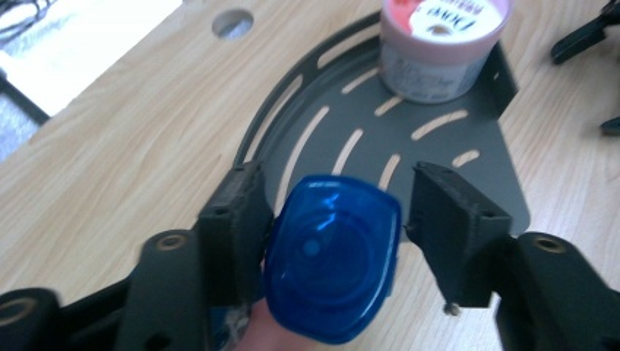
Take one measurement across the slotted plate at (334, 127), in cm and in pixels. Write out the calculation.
True size ≈ 20.2 cm
Edge pixels: (262, 107), (498, 128)
Size in the image = √((498 − 262)² + (128 − 107)²) = 237 px
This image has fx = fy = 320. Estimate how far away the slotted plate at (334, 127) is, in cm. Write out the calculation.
Depth = focal length × true size ÷ size in the image = 320 × 20.2 ÷ 237 = 27.3 cm
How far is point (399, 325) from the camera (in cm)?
21.6
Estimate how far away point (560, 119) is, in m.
0.27
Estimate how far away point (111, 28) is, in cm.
131.3
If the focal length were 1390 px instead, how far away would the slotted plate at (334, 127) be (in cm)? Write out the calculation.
Depth = focal length × true size ÷ size in the image = 1390 × 20.2 ÷ 237 = 118.5 cm
